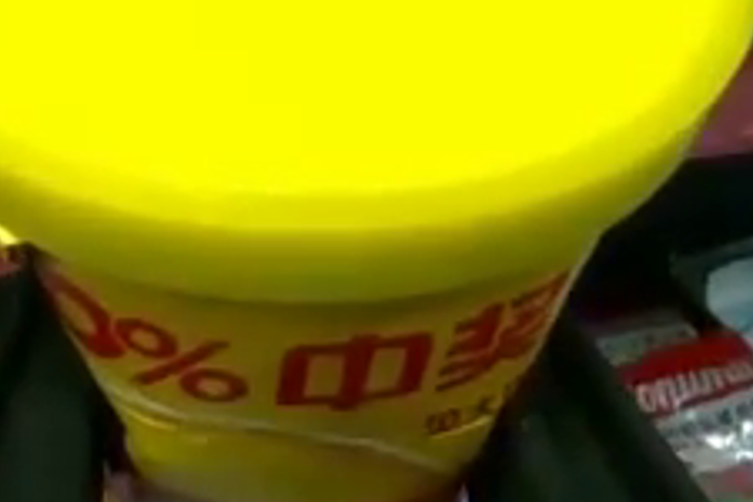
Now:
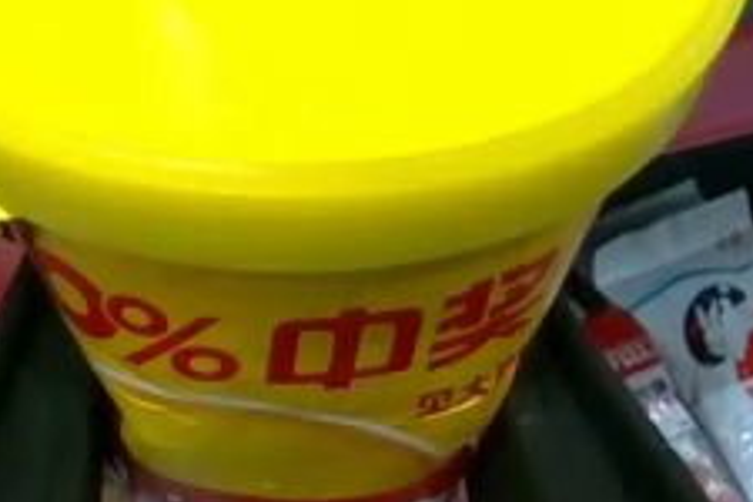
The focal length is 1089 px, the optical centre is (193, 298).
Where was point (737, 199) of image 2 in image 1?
out of view
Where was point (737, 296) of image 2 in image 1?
out of view
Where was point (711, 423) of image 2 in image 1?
out of view
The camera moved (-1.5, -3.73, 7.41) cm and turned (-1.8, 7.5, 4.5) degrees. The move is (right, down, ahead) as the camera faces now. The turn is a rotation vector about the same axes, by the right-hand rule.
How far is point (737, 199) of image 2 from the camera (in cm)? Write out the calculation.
Match in image 1: out of view, so can't triangulate
Depth by eye ≈ 82.0 cm
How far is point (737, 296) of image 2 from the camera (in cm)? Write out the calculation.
Match in image 1: out of view, so can't triangulate
Depth by eye ≈ 78.3 cm
